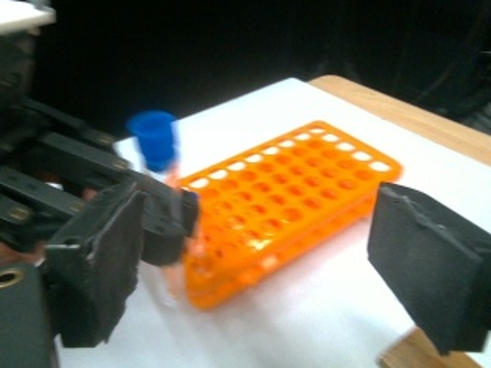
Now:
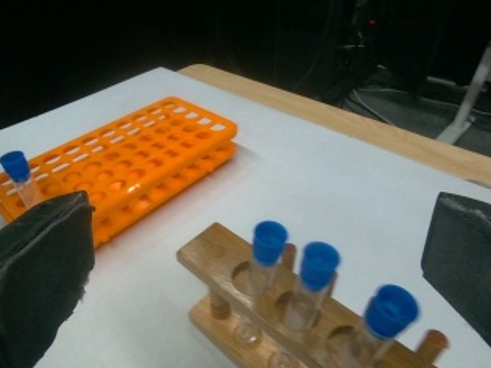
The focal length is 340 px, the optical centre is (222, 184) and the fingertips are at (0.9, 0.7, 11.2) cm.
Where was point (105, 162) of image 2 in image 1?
[254, 195]
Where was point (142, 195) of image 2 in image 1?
[297, 240]
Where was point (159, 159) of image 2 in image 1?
[315, 200]
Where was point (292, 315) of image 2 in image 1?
out of view
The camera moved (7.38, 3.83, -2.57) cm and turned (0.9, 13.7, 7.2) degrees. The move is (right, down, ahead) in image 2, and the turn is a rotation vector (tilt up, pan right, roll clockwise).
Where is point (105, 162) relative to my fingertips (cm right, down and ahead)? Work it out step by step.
Same point in image 1: (254, 195)
Lens distortion: small
Corrected for the turn = (254, 195) rotated by (-0.9, -13.7, -7.2) degrees = (174, 201)
Parallax in x = 174 - 105 = 69 px
Pixels from centre = 174 - 222 = -48 px
Depth = (focal length · move right - pixels from centre · move ahead) / parallax = (340 · 7.38 - (-48) · (-2.57)) / 69 = (2509.2 - 123.36) / 69 = 2385.84 / 69 = 34.6 cm
Right of the camera = (x - centre x) · depth / focal length = (105 - 222) · 34.6 / 340 = -11.9 cm
Down from the camera = (y - centre y) · depth / focal length = (162 - 184) · 34.6 / 340 = -2.2 cm
From the fingertips = (right, down, depth) - fingertips = (-11.9, -2.2, 34.6) - (0.9, 0.7, 11.2) = (-12.8, -2.9, 23.4) cm
Between the fingers? no
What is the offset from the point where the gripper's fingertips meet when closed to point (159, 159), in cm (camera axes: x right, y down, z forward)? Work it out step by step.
Same point in image 1: (315, 200)
Lens distortion: small
Corrected for the turn = (315, 200) rotated by (-0.9, -13.7, -7.2) degrees = (233, 198)
Parallax in x = 233 - 159 = 74 px
Pixels from centre = 233 - 222 = 11 px
Depth = (focal length · move right - pixels from centre · move ahead) / parallax = (340 · 7.38 - 11 · (-2.57)) / 74 = (2509.2 - (-28.27)) / 74 = 2537.47 / 74 = 34.3 cm
Right of the camera = (x - centre x) · depth / focal length = (159 - 222) · 34.3 / 340 = -6.4 cm
Down from the camera = (y - centre y) · depth / focal length = (159 - 184) · 34.3 / 340 = -2.5 cm
From the fingertips = (right, down, depth) - fingertips = (-6.4, -2.5, 34.3) - (0.9, 0.7, 11.2) = (-7.3, -3.2, 23.1) cm
Between the fingers? no
